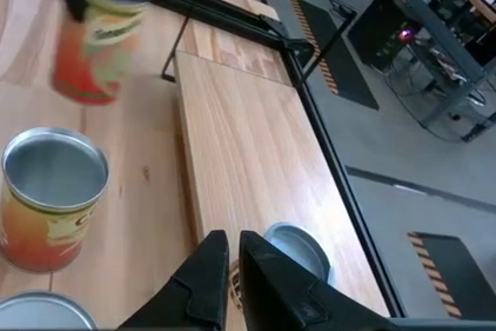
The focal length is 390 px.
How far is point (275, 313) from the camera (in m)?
0.071
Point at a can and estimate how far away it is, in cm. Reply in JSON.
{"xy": [54, 160], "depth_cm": 26.2}
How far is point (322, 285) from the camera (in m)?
0.073
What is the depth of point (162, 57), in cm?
56.1
